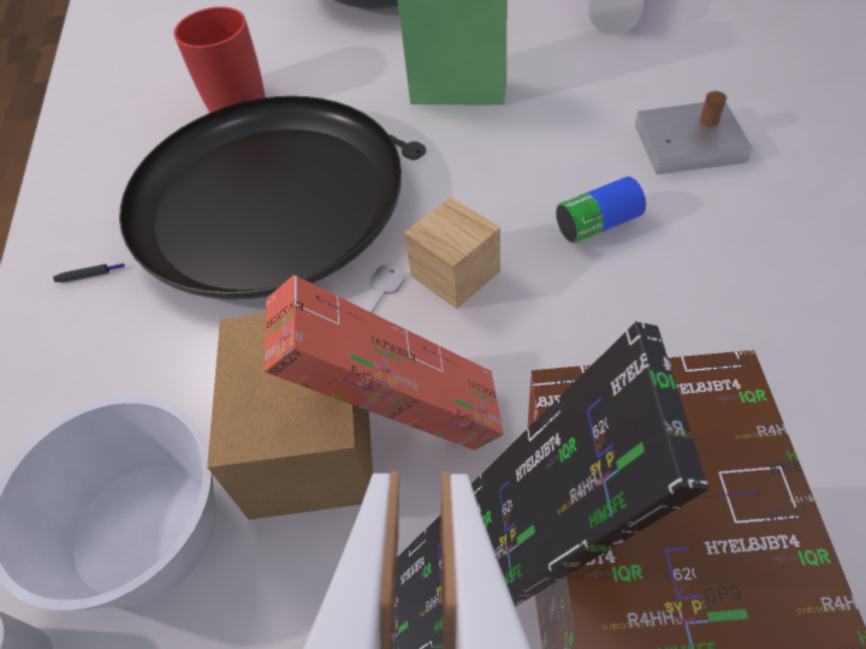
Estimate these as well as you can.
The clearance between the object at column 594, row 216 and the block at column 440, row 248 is 6.0 cm.
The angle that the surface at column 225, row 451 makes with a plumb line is 90 degrees.
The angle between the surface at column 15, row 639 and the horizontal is 90 degrees.
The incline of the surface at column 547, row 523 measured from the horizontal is 64 degrees.
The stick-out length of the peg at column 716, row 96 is 2.4 cm.
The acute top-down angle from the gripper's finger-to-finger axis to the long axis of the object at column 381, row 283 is 63 degrees.
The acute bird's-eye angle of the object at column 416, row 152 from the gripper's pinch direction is 42 degrees.
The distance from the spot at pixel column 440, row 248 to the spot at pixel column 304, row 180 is 17.9 cm.
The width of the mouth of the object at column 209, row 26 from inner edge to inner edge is 6.0 cm.
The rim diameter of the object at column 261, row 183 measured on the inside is 23.0 cm.
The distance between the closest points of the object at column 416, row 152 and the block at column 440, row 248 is 10.4 cm.
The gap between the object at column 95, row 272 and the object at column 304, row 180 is 1.6 cm.
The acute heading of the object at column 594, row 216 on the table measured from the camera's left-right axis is 25 degrees.
